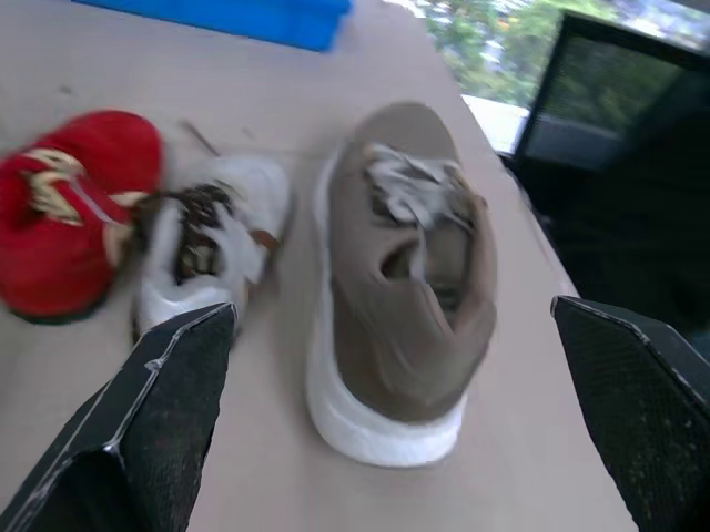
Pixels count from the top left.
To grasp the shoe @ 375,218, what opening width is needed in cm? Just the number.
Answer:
8.5
